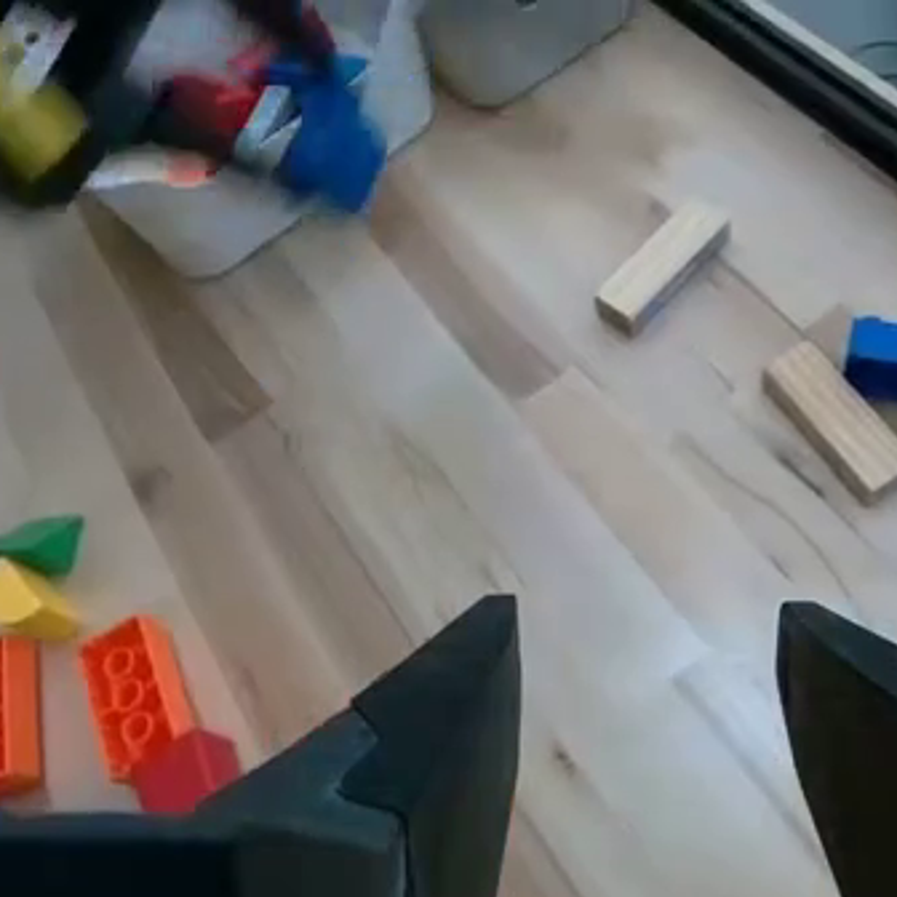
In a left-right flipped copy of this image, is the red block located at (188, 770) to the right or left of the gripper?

right

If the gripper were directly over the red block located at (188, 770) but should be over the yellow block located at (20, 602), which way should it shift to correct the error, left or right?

left

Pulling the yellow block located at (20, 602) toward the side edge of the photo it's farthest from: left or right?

right

